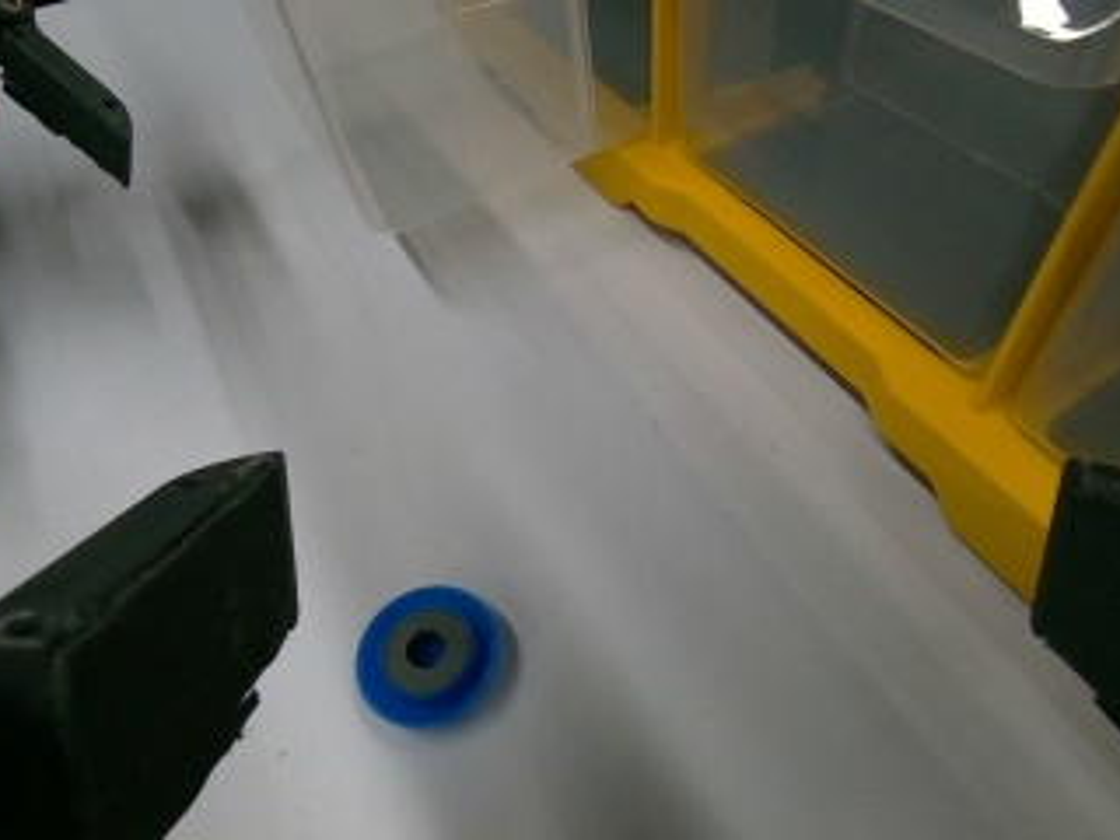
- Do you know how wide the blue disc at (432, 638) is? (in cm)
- roughly 2.9 centimetres
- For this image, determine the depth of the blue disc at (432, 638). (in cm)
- roughly 15.8 centimetres
